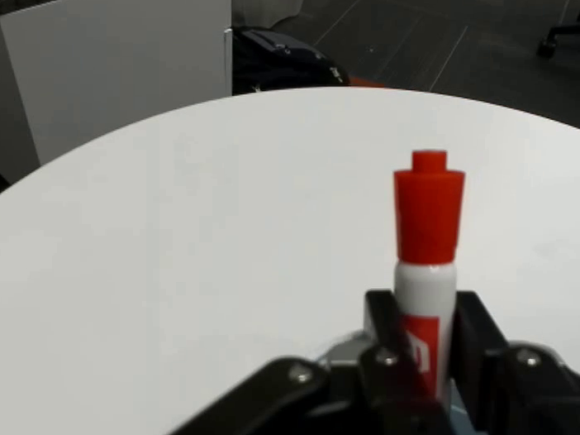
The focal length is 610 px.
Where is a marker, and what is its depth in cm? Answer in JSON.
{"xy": [427, 186], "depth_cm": 14.7}
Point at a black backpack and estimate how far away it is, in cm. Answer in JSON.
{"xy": [277, 62], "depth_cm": 150.1}
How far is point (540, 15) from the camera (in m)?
2.245
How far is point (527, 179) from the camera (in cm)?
43.8
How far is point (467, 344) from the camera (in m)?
0.144
